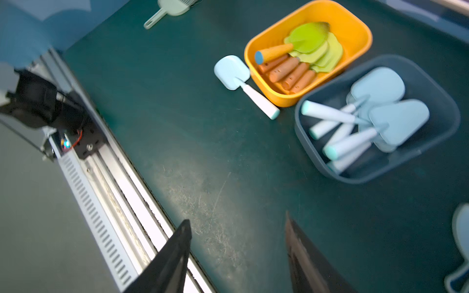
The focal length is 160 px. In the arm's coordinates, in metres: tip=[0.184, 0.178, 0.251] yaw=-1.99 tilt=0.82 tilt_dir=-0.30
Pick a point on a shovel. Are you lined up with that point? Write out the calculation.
Shovel: at (232, 70)
Where the gripper would land if lowered straight down: (252, 213)
Gap right in the picture ≈ -0.044 m
Gap up in the picture ≈ 0.309 m
Picture right, in the arm's axes = (cos(yaw), sin(yaw)) = (cos(-1.99), sin(-1.99)) = (-0.407, -0.913)
Picture up, in the arm's axes = (-sin(yaw), cos(yaw)) = (0.913, -0.407)
Move = gap right × picture right + gap up × picture up = -0.044 × (-0.407, -0.913) + 0.309 × (0.913, -0.407) = (0.300, -0.086) m
New position = tip + move = (0.184, 0.178) + (0.300, -0.086) = (0.484, 0.092) m
Length of the move = √(0.300² + (-0.086)²) = 0.312 m
Lined up (within 0.02 m)? 0.312 ≥ 0.02, so no
